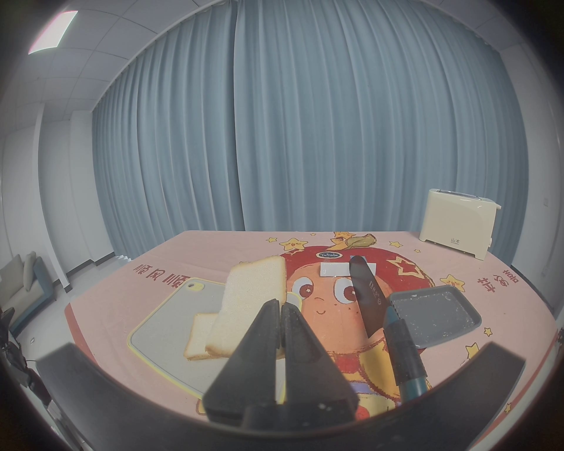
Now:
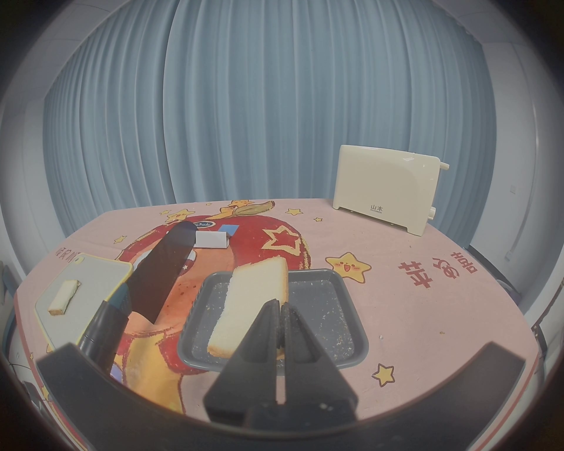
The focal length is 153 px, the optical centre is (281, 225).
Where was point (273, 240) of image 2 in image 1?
[401, 268]
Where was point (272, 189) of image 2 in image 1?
[338, 217]
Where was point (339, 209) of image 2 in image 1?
[426, 241]
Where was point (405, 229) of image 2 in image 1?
[474, 256]
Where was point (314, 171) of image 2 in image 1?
[376, 201]
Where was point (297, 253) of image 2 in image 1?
[422, 276]
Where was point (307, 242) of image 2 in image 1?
[423, 268]
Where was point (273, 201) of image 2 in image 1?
[371, 234]
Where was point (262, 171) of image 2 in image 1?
[331, 201]
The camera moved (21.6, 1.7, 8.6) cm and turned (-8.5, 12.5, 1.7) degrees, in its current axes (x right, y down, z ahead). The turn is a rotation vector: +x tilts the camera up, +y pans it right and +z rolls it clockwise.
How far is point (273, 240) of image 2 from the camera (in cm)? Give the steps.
Match in image 1: (401, 268)
Lens distortion: too large to triangulate
Depth by eye ≈ 26.1 cm
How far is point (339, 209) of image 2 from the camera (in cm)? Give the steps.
Match in image 1: (426, 241)
Lens distortion: too large to triangulate
Depth by eye ≈ 37.8 cm
